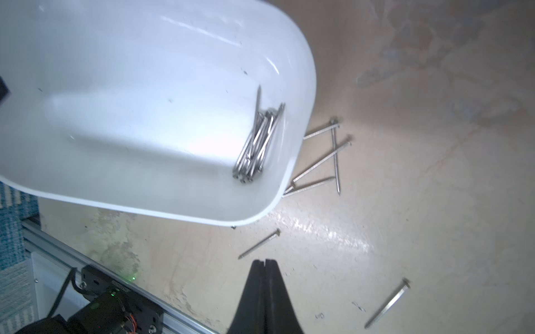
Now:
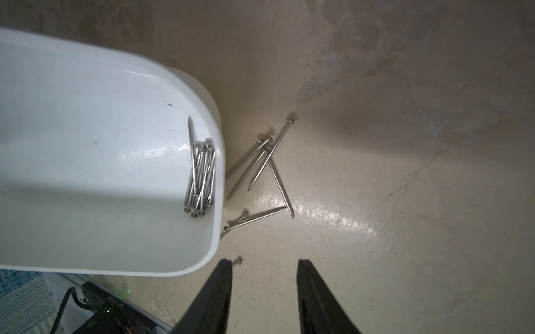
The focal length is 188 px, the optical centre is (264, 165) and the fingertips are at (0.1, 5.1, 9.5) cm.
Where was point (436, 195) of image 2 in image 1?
[467, 168]
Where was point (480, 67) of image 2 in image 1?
[506, 68]
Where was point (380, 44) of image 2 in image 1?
[431, 46]
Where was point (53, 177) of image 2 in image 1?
[117, 132]
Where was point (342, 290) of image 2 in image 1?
[376, 259]
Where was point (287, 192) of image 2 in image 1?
[338, 165]
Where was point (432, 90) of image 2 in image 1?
[469, 83]
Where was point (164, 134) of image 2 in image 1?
[232, 100]
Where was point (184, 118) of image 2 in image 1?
[255, 86]
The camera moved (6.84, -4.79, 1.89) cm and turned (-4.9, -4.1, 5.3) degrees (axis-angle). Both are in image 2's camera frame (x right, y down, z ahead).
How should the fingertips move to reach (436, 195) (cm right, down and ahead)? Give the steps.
In image 1: (467, 168)
Lens distortion: small
Without the rotation = (467, 168) rotated by (4.9, 4.1, -5.3) degrees = (499, 130)
Parallax in y = 130 − 195 = -65 px
Pixels from centre = 130 − 165 = -35 px
Depth = (focal length × move down − pixels from centre × move ahead) ÷ parallax = (188 × (-4.79) − (-35) × 1.89) ÷ (-65) = (-900.52 − (-66.15)) ÷ (-65) = -834.37 ÷ (-65) = 12.8 cm
Right of the camera ≈ 11.8 cm
Down from the camera ≈ 1.9 cm
Offset = (right, down, depth) − fingertips = (11.8, 1.9, 12.8) − (0.1, 5.1, 9.5) = (11.7, -3.2, 3.3) cm
Between the fingers? no
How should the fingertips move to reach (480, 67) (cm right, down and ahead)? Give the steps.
In image 1: (506, 68)
Lens distortion: small
Without the rotation = (506, 68) rotated by (4.9, 4.1, -5.3) degrees = (549, 8)
Parallax in x = 549 − 480 = 69 px
Pixels from centre = 549 − 264 = 285 px
Depth = (focal length × move right − pixels from centre × move ahead) ÷ parallax = (188 × 6.84 − 285 × 1.89) ÷ 69 = (1285.92 − 538.65) ÷ 69 = 747.27 ÷ 69 = 10.8 cm
Right of the camera ≈ 12.5 cm
Down from the camera ≈ -5.3 cm
Offset = (right, down, depth) − fingertips = (12.5, -5.3, 10.8) − (0.1, 5.1, 9.5) = (12.4, -10.4, 1.3) cm
Between the fingers? no
